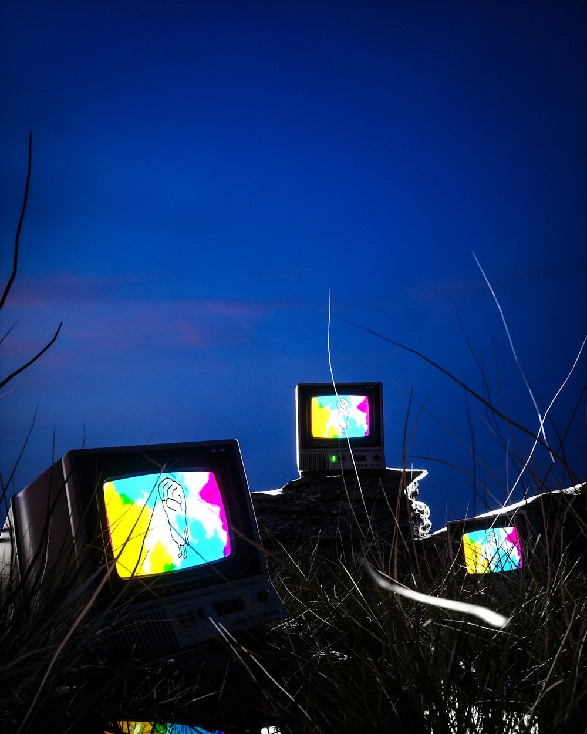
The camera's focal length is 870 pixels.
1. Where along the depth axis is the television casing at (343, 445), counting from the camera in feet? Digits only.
7
